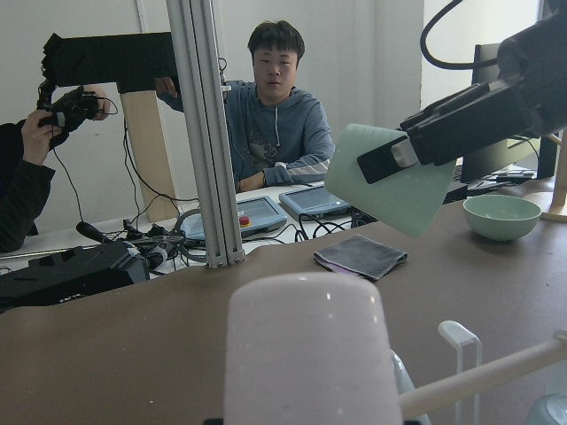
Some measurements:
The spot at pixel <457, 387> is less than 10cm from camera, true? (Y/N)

N

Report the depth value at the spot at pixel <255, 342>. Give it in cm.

roughly 11.9cm

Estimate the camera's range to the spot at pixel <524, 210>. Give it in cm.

roughly 79.4cm

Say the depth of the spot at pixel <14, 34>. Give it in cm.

roughly 204.5cm

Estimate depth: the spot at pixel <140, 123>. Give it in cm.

roughly 120.5cm

